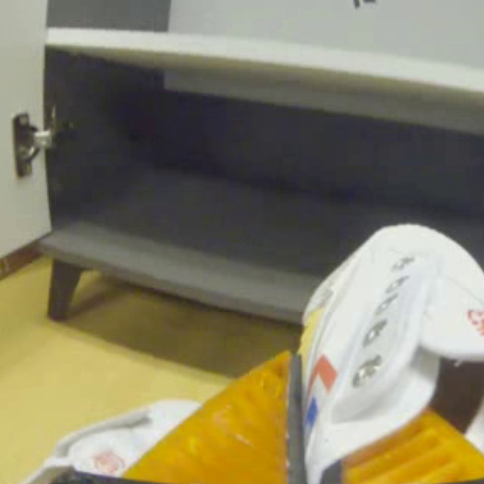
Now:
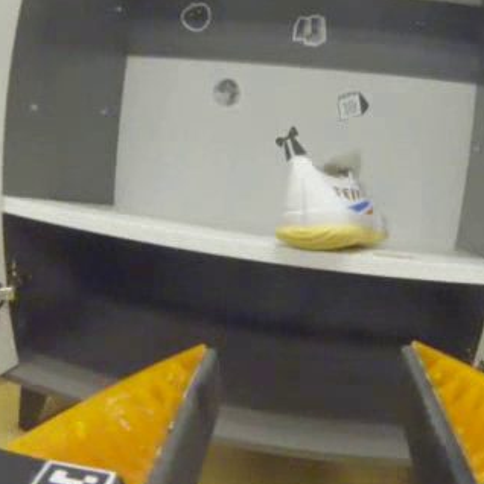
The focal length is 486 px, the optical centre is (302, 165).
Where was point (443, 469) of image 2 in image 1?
on the gripper
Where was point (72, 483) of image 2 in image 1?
on the gripper
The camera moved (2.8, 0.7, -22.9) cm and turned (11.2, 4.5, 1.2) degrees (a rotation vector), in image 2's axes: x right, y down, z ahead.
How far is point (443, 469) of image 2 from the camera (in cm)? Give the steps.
Same point in image 1: it moves with the camera, so can't triangulate
Estimated depth ≈ 7.8 cm
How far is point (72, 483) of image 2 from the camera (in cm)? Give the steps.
Same point in image 1: it moves with the camera, so can't triangulate
Estimated depth ≈ 5.9 cm
